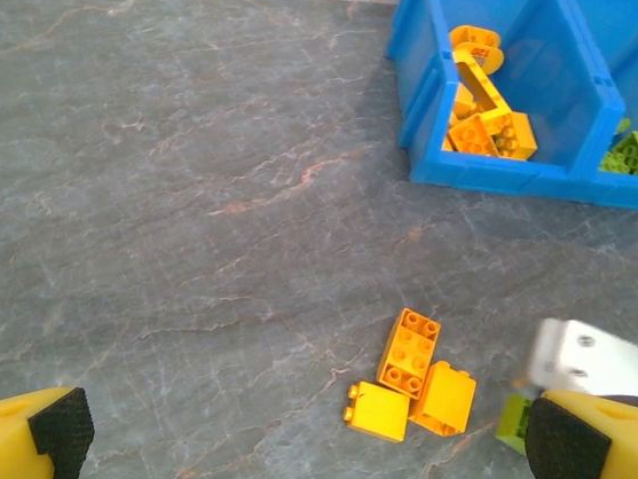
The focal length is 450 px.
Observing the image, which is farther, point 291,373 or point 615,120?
point 615,120

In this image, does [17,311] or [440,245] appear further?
[440,245]

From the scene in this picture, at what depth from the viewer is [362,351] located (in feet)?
1.164

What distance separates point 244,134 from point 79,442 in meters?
0.375

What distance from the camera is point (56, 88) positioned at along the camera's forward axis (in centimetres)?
41.5

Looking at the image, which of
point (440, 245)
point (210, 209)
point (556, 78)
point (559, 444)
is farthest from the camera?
point (556, 78)

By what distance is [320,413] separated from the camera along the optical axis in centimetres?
32.5

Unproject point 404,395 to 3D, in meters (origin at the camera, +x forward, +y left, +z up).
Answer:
(0.328, -0.062, -0.114)

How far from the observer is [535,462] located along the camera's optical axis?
0.304 feet

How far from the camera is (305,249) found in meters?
0.388

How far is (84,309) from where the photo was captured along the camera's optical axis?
1.064 feet

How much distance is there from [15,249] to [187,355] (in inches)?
6.20

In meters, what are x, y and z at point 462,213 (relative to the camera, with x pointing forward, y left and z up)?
(0.444, -0.139, 0.025)

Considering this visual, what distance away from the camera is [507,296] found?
0.408 metres

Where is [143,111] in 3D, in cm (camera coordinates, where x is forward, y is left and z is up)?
(42.4, 16.7, 12.2)

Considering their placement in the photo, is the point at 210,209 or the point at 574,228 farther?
the point at 574,228

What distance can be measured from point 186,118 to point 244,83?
0.079 m

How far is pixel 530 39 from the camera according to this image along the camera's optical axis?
49.1 centimetres

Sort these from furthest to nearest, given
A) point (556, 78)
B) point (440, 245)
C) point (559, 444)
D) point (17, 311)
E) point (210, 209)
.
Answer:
point (556, 78) → point (440, 245) → point (210, 209) → point (17, 311) → point (559, 444)

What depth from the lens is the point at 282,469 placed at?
302 millimetres

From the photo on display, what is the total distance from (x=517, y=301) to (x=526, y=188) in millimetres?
107

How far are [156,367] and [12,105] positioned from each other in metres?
0.278

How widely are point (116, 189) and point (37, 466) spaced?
1.106 ft
